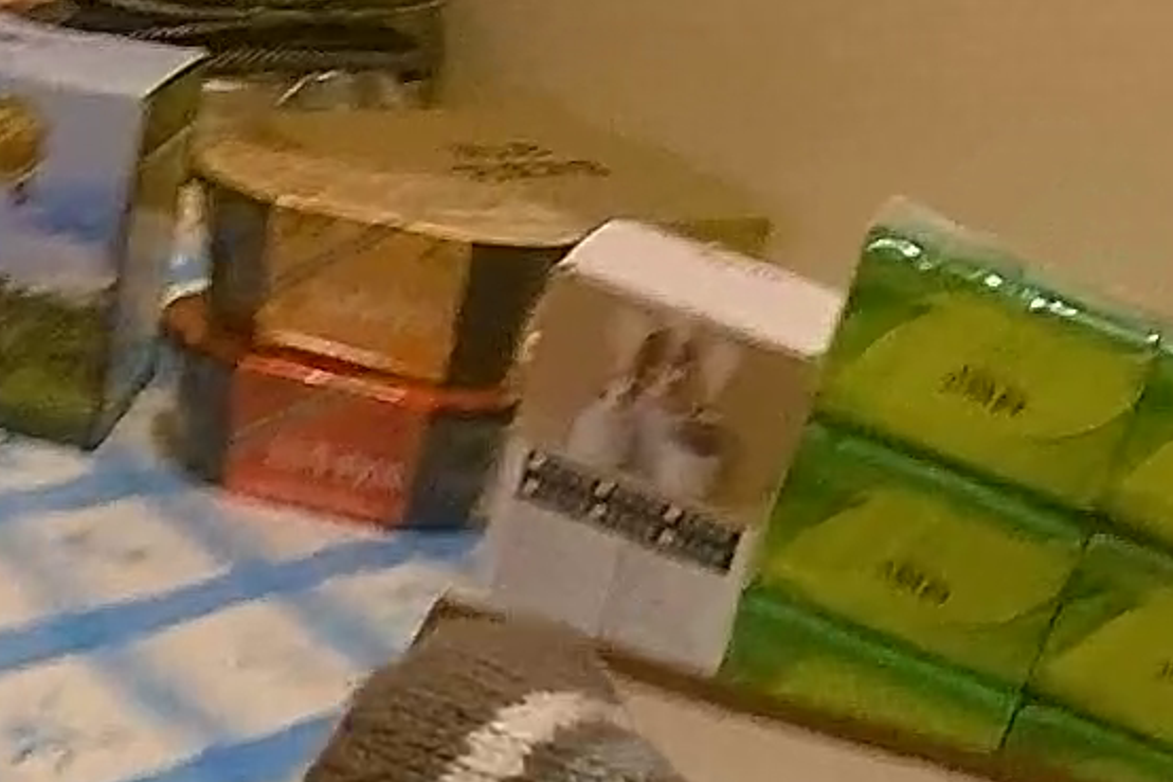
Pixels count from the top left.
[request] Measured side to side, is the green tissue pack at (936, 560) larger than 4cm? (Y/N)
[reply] Y
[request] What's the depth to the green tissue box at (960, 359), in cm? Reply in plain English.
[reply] From the lens, the green tissue box at (960, 359) is about 65.1cm away.
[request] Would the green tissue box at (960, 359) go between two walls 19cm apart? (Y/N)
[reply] Y
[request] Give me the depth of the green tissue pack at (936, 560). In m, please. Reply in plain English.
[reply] From the lens, the green tissue pack at (936, 560) is about 0.677m away.
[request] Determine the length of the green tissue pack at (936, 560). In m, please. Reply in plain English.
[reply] Measured along its longest side, the green tissue pack at (936, 560) is about 0.127m.
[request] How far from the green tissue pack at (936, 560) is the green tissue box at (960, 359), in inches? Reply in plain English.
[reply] Measured in 3D, the distance from the green tissue box at (960, 359) to the green tissue pack at (936, 560) is 3.5in.
